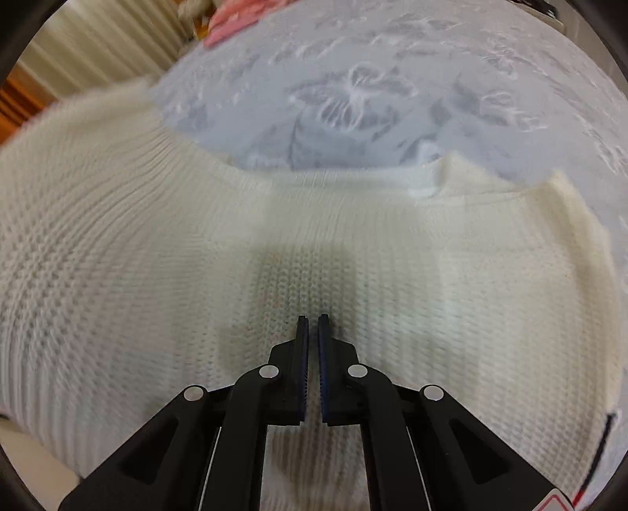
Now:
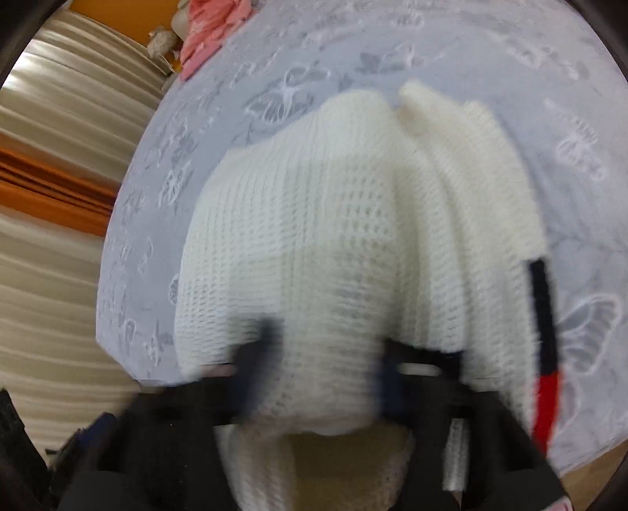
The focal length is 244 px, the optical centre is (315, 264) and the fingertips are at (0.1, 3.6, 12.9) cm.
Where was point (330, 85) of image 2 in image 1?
[419, 107]
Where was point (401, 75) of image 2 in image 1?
[508, 133]
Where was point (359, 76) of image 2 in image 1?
[456, 110]
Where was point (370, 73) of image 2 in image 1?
[470, 113]
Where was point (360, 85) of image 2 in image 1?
[463, 127]
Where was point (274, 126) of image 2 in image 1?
[337, 134]
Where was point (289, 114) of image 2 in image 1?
[360, 125]
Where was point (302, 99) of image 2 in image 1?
[380, 111]
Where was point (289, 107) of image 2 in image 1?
[360, 115]
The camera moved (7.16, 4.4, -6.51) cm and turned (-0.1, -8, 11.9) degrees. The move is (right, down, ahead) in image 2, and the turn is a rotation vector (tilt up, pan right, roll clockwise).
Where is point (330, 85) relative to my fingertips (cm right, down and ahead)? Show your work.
Match in image 1: (419, 107)
Lens distortion: too large to triangulate
Estimated depth ≈ 23.0 cm
Right of the camera ≈ 1.7 cm
Down from the camera ≈ -21.1 cm
Offset = (right, down, depth) − fingertips = (1.7, -21.1, 23.0) − (0.1, 3.6, 12.9) = (1.6, -24.7, 10.1) cm
If I closed now, would that point be between the fingertips? no
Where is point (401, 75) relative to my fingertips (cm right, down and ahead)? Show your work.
Match in image 1: (508, 133)
Lens distortion: too large to triangulate
Estimated depth ≈ 18.4 cm
Right of the camera ≈ 8.9 cm
Down from the camera ≈ -19.6 cm
Offset = (right, down, depth) − fingertips = (8.9, -19.6, 18.4) − (0.1, 3.6, 12.9) = (8.8, -23.2, 5.5) cm
If I closed now, would that point be between the fingertips? no
